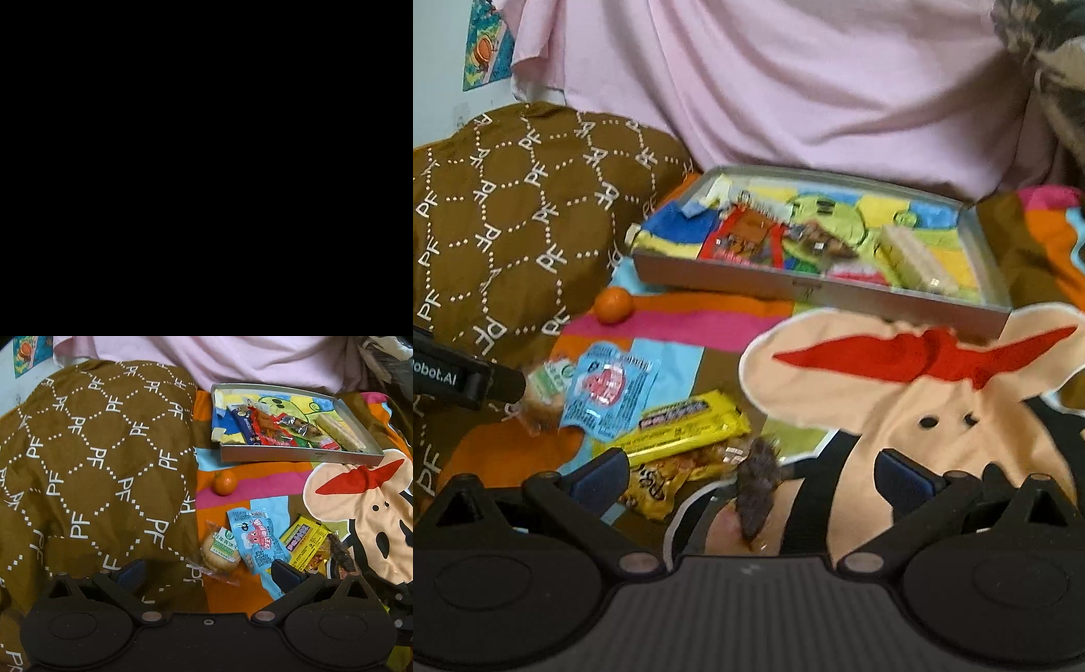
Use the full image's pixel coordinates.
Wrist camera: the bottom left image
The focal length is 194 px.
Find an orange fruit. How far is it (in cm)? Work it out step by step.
Location: (225, 482)
Opposite edges: (211, 485), (237, 480)
Size in the image = √((237 - 211)² + (485 - 480)²) = 26 px
Real size ≈ 3.7 cm
Distance from the camera = focal length × real size / size in the image = 194 × 3.7 / 26 = 27.6 cm
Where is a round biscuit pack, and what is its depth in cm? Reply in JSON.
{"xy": [220, 553], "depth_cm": 21.3}
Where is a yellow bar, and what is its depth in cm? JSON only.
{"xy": [305, 540], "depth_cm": 23.2}
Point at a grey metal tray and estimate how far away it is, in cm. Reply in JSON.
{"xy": [297, 458], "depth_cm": 28.5}
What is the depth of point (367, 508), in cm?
25.7
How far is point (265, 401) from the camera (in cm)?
39.7
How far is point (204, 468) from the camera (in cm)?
31.0
